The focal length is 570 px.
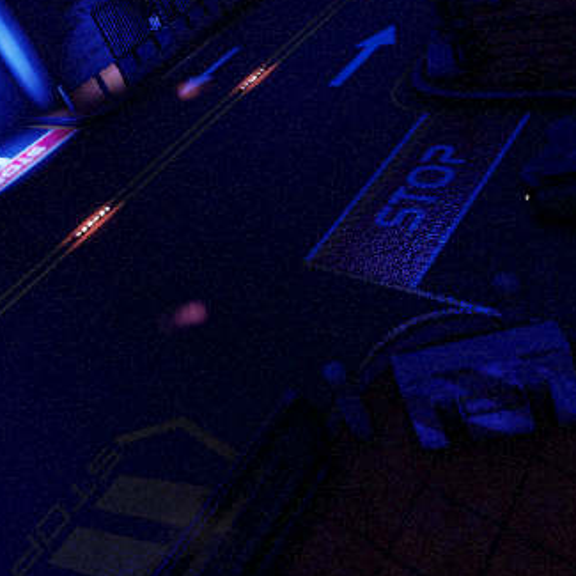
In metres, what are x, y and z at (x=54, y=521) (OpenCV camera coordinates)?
(-2.94, 2.84, 7.23)

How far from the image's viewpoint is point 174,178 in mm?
12646

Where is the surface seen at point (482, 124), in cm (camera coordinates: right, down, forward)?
(325, -286, 1005)

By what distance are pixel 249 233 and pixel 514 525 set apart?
5971 millimetres

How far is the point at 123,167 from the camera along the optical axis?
1411 cm

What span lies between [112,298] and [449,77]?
303 inches

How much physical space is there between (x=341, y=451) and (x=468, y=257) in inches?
126

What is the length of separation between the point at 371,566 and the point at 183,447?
105 inches

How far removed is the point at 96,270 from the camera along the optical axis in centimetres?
1098

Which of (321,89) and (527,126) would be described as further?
(321,89)

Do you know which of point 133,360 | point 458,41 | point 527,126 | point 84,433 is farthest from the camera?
point 458,41

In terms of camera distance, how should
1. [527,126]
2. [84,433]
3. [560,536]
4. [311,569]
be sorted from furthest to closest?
[527,126] > [84,433] > [311,569] > [560,536]

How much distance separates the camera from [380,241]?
8845mm

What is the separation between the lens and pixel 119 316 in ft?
31.8

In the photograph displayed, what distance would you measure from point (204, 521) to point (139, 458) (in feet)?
9.21

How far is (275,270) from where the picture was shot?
917 cm

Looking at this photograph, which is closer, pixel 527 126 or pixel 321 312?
pixel 321 312

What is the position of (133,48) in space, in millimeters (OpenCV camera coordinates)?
(-5313, -8279, 17980)

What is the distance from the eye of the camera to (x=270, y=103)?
44.9ft

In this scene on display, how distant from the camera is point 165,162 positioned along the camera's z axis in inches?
528

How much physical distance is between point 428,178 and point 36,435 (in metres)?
7.24

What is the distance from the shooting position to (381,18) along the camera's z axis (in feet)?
49.4
